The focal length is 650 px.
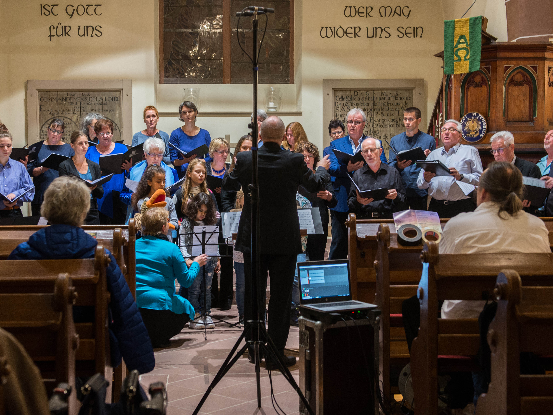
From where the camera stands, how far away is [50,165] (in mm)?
5730

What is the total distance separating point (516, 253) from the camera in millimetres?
2737

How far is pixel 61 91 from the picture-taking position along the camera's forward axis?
903cm

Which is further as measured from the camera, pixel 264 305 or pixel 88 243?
pixel 264 305

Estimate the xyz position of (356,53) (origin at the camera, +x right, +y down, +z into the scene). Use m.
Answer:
(1.16, -2.22, 9.49)

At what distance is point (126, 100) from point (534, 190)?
238 inches

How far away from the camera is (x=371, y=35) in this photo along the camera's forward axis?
31.1 ft

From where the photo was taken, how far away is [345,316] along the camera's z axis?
3310mm

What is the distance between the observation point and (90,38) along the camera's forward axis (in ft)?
29.7

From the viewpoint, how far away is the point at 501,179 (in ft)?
9.88

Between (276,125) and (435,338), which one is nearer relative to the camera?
(435,338)

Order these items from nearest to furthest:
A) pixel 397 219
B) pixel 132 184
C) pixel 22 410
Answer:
pixel 22 410
pixel 397 219
pixel 132 184

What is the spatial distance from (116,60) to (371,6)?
12.3 ft

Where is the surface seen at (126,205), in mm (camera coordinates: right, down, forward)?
(-1461, -18, 6255)

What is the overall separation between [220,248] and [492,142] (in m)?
2.48

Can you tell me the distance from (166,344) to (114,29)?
223 inches

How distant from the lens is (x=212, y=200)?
18.4 ft

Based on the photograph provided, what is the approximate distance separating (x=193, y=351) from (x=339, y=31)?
6103 millimetres

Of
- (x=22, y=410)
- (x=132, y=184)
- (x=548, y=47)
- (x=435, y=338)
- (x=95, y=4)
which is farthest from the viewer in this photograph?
(x=95, y=4)

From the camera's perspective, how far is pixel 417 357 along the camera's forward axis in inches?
115

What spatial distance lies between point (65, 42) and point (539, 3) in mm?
6089

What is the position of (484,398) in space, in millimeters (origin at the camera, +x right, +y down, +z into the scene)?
(729, 668, 2331)

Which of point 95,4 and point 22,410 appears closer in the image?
point 22,410
